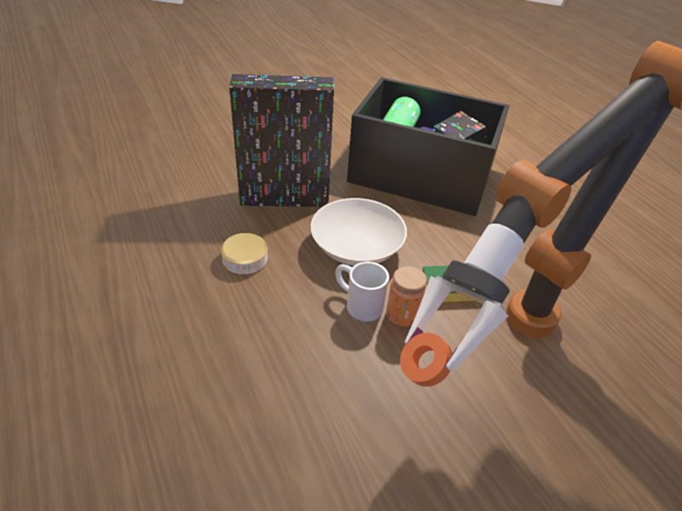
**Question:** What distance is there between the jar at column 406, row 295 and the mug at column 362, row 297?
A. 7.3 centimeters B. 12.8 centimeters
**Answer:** A

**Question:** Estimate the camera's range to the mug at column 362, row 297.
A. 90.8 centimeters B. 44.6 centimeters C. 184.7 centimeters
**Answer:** A

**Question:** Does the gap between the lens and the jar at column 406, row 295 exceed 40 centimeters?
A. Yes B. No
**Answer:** A

